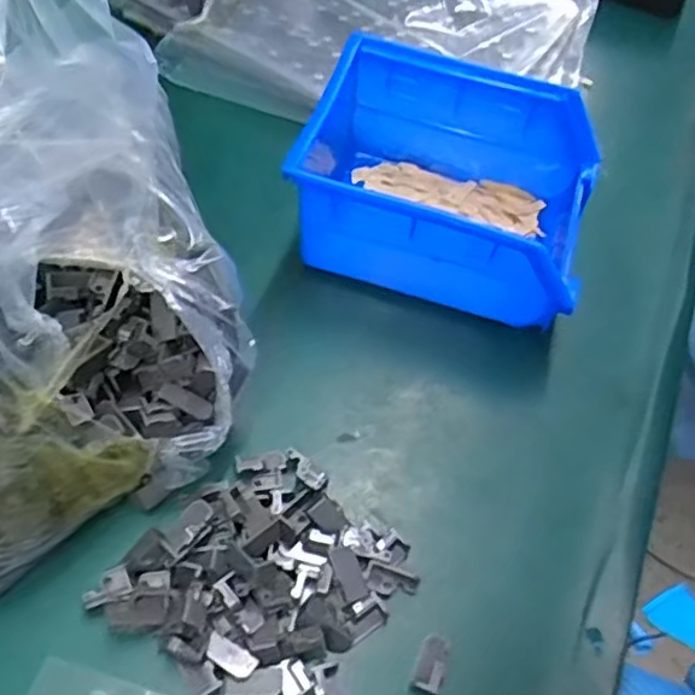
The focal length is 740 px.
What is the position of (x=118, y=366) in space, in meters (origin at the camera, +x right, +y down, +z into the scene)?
(-0.086, 0.007, 0.279)

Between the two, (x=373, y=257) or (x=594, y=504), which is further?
(x=373, y=257)

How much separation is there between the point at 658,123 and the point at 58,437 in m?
0.419

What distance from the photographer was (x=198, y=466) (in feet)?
0.934

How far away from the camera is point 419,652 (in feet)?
0.925

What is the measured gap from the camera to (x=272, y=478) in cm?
31.1

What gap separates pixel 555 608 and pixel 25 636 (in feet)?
0.669

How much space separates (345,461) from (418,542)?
0.154 feet

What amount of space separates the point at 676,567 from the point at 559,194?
904 millimetres

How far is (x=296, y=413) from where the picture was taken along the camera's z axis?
13.25 inches

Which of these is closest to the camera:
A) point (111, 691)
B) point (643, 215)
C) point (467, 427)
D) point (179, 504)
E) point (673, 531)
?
point (111, 691)

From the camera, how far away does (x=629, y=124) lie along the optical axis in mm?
487

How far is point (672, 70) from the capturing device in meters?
0.505

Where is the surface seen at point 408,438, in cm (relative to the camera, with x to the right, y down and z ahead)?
(2.7, 4.1, 33.2)

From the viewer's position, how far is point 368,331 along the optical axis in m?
0.366

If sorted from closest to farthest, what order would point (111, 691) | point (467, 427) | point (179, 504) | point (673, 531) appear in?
point (111, 691), point (179, 504), point (467, 427), point (673, 531)

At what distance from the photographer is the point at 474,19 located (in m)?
0.471

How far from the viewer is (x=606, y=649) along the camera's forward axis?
28.4cm

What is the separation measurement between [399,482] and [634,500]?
3.88 inches

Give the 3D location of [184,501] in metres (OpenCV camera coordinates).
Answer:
(-0.068, 0.064, 0.306)

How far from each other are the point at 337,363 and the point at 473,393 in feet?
0.217

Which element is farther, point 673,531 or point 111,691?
point 673,531
